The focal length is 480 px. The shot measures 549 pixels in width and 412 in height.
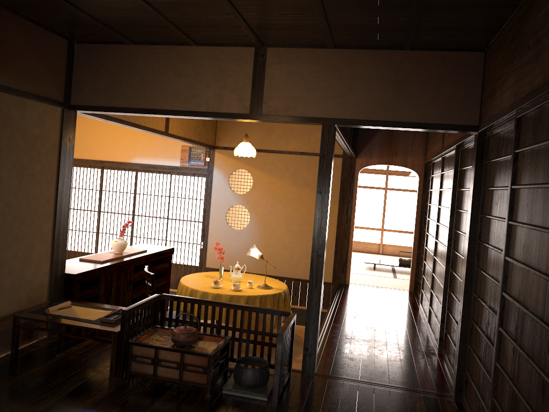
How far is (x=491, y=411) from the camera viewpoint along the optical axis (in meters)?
2.58

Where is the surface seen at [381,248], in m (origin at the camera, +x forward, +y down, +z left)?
(11.52, 1.37, -2.59)

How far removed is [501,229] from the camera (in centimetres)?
292

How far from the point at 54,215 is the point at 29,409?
172 centimetres

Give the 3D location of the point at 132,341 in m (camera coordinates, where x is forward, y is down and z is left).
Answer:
(3.37, 1.06, 1.00)

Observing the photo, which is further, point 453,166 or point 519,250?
point 453,166

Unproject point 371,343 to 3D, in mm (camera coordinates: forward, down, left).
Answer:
(4730, 1500, -963)

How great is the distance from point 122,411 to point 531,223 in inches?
102

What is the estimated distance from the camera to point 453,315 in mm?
4245

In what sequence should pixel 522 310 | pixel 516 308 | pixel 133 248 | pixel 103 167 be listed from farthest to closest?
pixel 103 167, pixel 133 248, pixel 516 308, pixel 522 310

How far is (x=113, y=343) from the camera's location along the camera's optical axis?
3450 mm

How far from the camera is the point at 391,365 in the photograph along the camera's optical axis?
13.6ft

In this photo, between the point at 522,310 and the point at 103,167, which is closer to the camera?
the point at 522,310

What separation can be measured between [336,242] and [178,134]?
9.85 feet

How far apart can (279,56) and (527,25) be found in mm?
1860

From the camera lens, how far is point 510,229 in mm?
2566

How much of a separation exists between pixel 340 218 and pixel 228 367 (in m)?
4.28

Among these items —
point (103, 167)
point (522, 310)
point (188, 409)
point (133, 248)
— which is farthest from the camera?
point (103, 167)

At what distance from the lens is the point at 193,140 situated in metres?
7.06

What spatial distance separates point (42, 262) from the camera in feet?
13.3

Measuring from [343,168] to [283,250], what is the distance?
166 centimetres

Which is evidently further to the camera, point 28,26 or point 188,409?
point 28,26

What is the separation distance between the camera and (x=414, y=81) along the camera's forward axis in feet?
11.8
